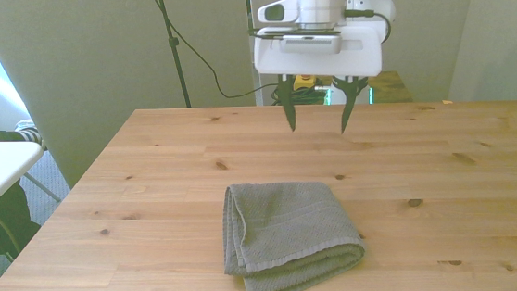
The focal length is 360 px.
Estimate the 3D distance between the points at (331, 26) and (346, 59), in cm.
5.3
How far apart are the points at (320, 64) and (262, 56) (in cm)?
9.1
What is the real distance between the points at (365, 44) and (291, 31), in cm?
11.1
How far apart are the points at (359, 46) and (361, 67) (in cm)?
3.0
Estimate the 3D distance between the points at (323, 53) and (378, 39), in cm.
8.1
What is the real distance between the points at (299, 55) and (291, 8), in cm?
7.1
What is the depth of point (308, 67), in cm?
54.8
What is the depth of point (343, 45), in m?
0.53
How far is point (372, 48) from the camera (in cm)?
51.8
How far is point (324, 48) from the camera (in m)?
0.53
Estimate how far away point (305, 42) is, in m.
0.54
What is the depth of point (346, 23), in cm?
52.7
